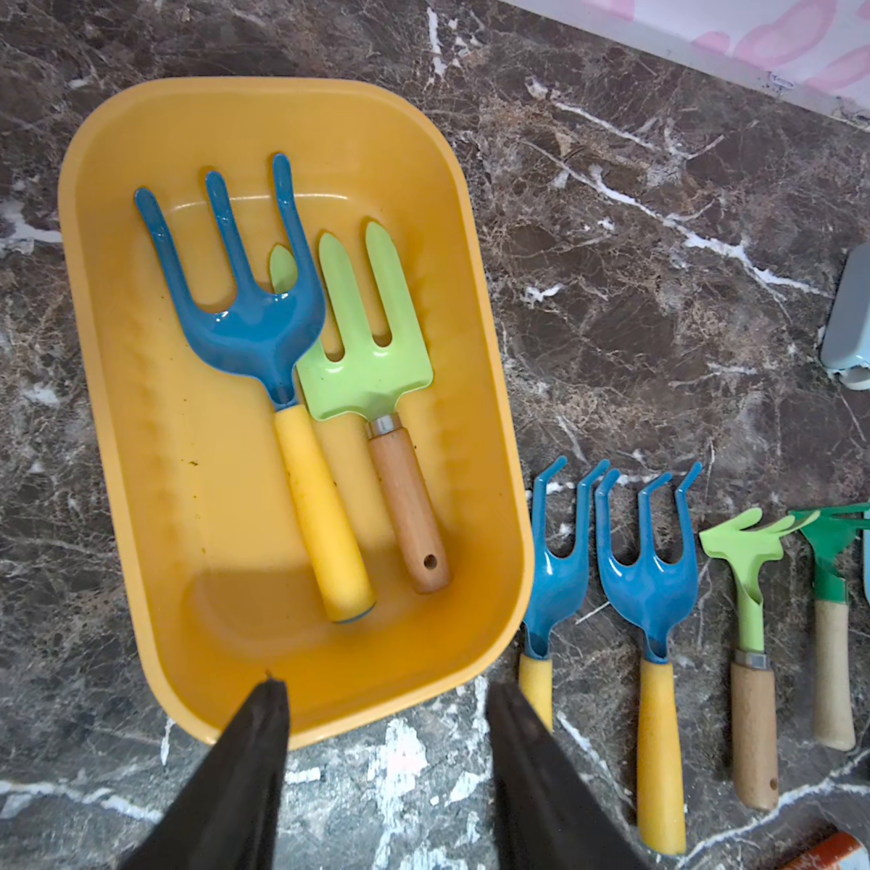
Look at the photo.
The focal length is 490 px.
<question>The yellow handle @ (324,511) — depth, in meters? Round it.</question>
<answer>0.24 m.</answer>
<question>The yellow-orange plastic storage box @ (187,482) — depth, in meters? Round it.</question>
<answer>0.24 m.</answer>
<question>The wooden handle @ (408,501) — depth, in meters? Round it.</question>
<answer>0.25 m.</answer>
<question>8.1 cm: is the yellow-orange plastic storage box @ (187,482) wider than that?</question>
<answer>Yes.</answer>
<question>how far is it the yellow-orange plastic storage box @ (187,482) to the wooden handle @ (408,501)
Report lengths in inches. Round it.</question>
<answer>4 in.</answer>
